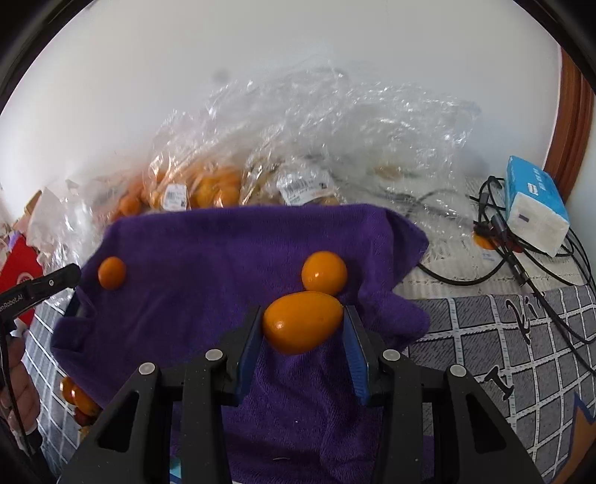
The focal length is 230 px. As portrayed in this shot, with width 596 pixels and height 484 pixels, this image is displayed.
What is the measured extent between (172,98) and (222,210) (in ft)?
0.813

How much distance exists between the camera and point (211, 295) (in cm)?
18.5

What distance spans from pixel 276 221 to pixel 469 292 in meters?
0.183

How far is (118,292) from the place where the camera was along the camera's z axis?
0.199 m

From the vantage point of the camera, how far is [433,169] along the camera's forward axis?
222mm

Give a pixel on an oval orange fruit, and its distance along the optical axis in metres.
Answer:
[303, 322], 0.101 metres

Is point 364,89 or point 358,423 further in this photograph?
point 364,89

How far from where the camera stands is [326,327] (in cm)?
10.3

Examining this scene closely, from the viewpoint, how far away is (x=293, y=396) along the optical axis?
12.5 cm

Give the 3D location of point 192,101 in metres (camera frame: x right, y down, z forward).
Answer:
(-0.169, -0.234, 0.266)

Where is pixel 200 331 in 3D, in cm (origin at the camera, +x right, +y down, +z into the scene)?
(-8.1, 6.3, 16.4)

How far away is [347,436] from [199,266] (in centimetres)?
19.2

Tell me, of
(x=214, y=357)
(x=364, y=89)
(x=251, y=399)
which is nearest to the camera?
(x=214, y=357)

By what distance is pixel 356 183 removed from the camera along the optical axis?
224 millimetres

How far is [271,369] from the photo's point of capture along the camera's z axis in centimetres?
13.9

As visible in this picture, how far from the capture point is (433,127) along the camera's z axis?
0.588ft

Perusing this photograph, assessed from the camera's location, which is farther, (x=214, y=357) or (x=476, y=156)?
(x=476, y=156)

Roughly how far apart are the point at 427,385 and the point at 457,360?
0.095 m
